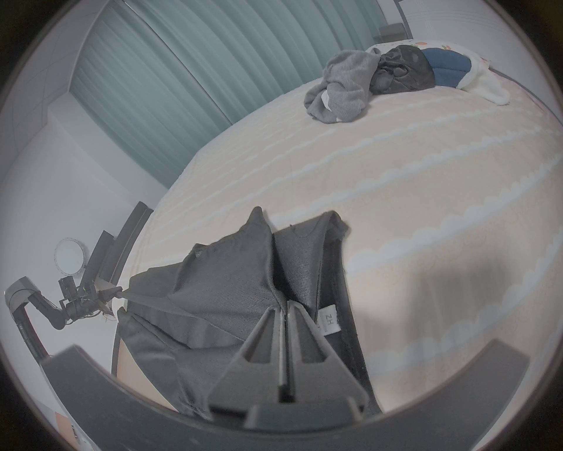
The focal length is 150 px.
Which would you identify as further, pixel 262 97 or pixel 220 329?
pixel 262 97

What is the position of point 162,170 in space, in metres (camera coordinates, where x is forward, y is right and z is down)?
(1.851, -1.783, -0.833)

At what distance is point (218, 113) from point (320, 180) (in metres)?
1.662

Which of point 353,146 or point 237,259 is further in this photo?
point 353,146

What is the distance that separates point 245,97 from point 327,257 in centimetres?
162.1

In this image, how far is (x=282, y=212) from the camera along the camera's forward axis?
0.622 ft

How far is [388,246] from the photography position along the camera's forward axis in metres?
0.108

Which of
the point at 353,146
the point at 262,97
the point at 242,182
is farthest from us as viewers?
the point at 262,97

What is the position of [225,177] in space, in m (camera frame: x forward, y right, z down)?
(0.371, -0.146, -0.124)

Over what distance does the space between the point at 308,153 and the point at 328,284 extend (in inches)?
8.10

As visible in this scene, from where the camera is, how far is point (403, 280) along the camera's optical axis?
0.089 metres

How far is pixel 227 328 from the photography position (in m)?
0.120

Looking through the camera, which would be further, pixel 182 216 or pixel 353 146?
pixel 182 216

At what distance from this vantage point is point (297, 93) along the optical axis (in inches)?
25.83

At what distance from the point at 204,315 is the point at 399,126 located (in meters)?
0.356

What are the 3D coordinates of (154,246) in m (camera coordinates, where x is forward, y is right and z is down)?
(0.419, -0.426, 0.069)

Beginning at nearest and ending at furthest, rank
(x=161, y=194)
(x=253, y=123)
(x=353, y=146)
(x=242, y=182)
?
1. (x=353, y=146)
2. (x=242, y=182)
3. (x=253, y=123)
4. (x=161, y=194)

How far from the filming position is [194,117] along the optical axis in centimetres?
127.0

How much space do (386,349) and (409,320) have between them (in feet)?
0.081

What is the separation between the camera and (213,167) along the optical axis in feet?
1.682

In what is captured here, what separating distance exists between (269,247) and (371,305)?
0.095 metres

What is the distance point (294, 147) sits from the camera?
10.68 inches

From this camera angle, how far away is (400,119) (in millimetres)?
173
